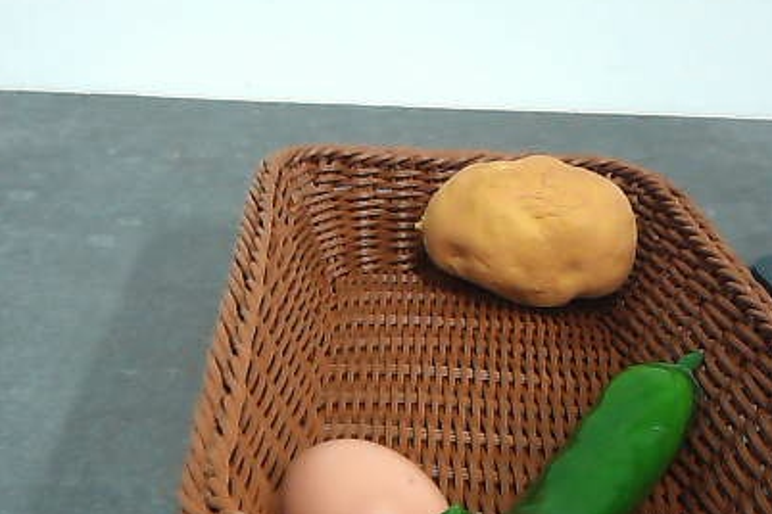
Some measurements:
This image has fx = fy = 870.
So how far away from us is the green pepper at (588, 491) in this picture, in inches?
10.4

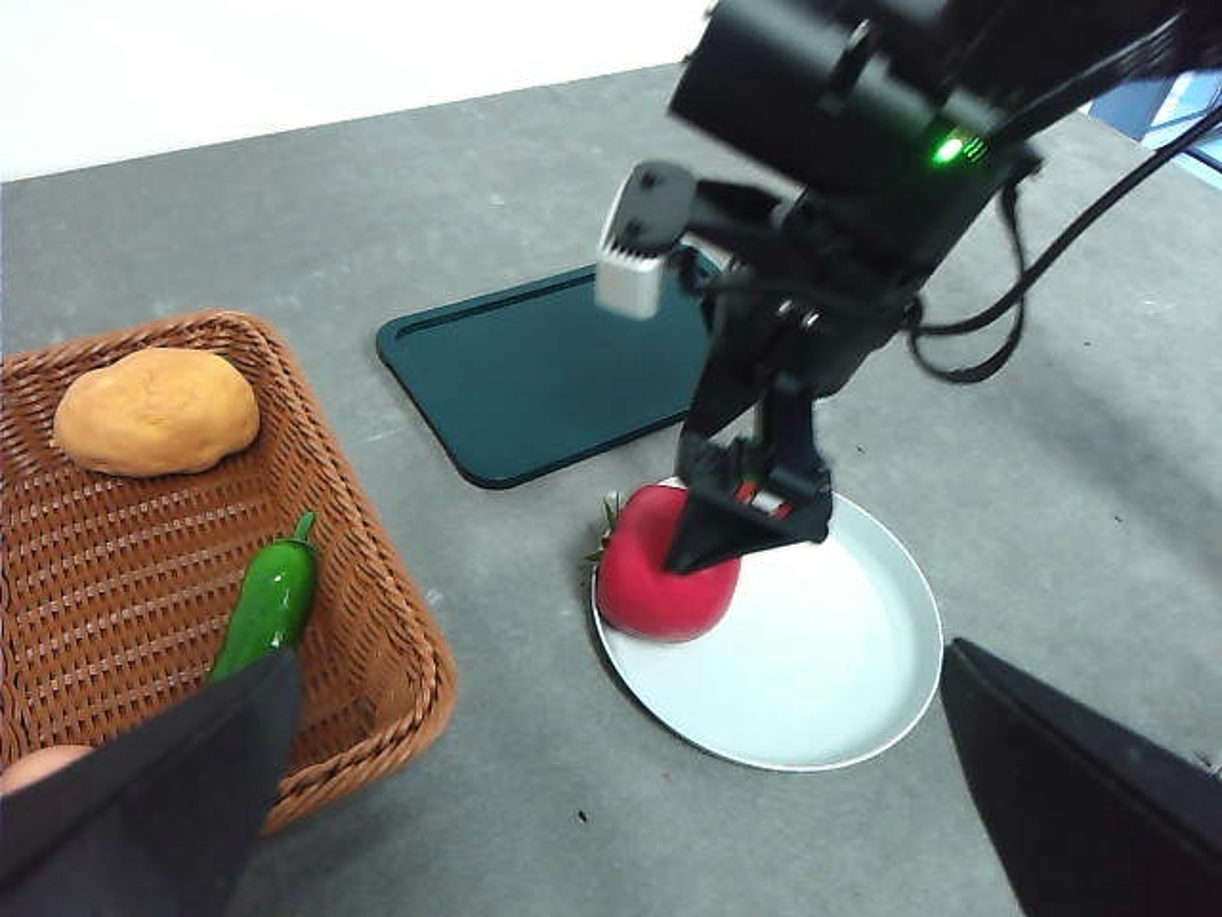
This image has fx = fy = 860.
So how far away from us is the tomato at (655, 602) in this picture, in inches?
16.3

